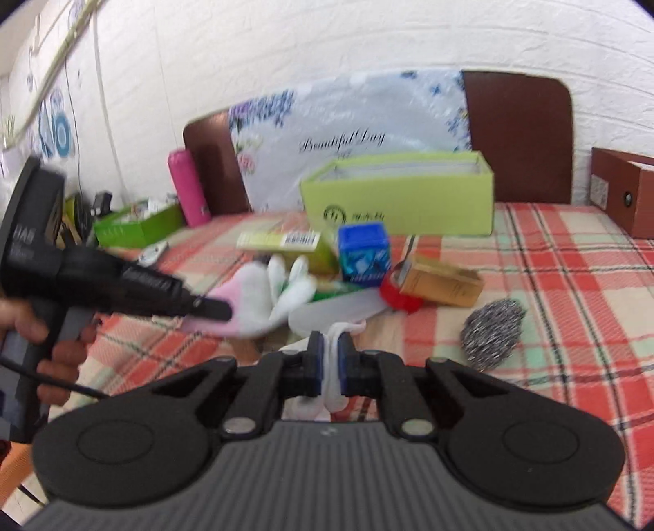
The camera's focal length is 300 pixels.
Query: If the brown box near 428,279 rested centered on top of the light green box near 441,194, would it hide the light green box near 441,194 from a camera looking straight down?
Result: no
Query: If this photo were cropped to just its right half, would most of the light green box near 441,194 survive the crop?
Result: yes
